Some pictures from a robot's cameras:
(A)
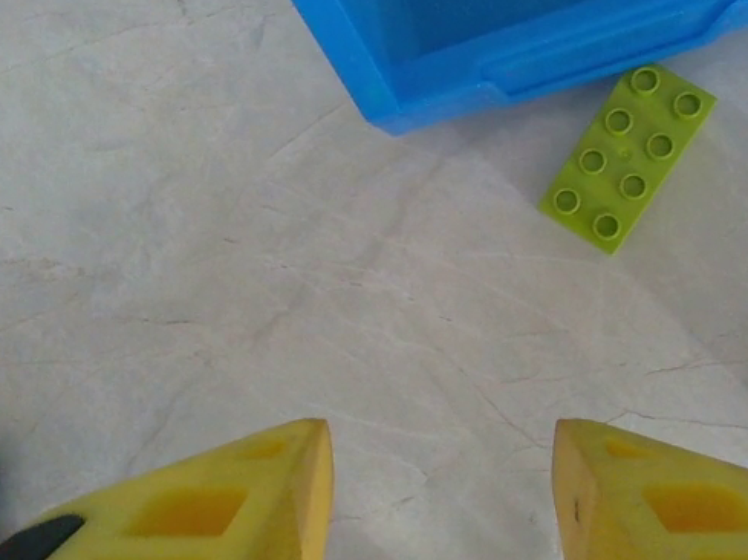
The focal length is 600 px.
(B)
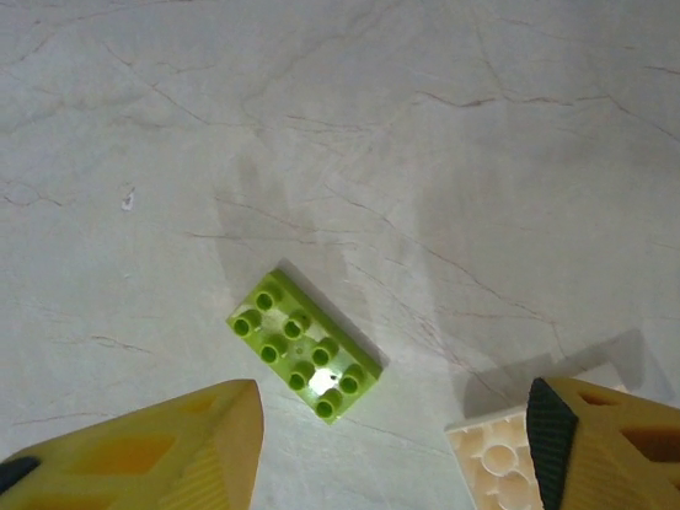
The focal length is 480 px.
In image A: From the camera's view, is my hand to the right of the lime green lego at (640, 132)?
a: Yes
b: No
b

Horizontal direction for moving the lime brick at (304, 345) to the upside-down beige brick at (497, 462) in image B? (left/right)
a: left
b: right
b

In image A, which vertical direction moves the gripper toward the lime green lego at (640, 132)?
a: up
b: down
a

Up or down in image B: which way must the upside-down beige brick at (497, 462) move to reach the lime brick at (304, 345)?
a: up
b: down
a

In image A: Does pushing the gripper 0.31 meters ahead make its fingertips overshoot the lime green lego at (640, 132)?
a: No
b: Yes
b

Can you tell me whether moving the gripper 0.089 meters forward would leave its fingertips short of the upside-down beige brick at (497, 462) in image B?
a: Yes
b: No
b

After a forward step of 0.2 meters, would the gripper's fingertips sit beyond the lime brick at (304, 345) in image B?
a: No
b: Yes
b

